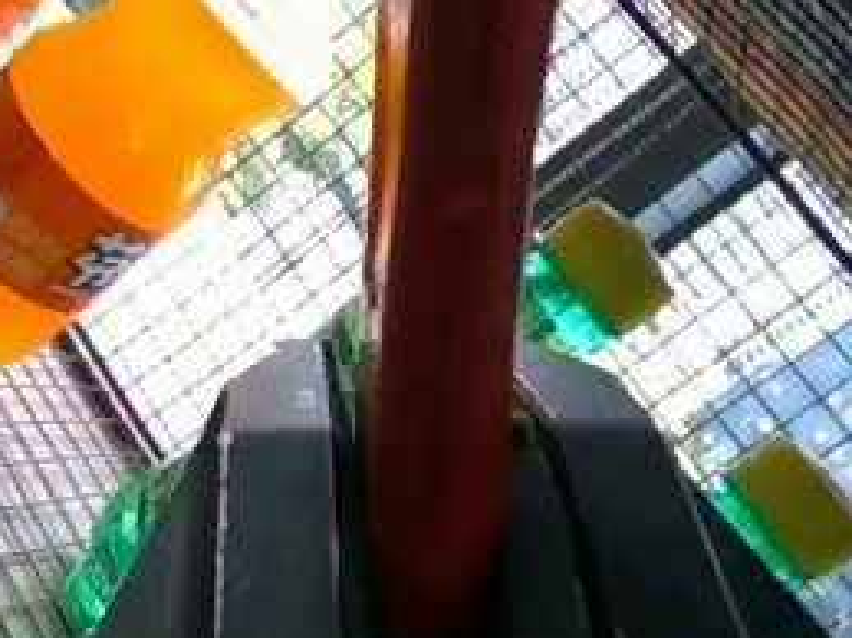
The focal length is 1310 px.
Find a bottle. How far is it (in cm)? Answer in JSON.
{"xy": [103, 129], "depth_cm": 32.4}
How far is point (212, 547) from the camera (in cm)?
7.0
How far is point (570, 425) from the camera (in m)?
0.08
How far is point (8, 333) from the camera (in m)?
0.35
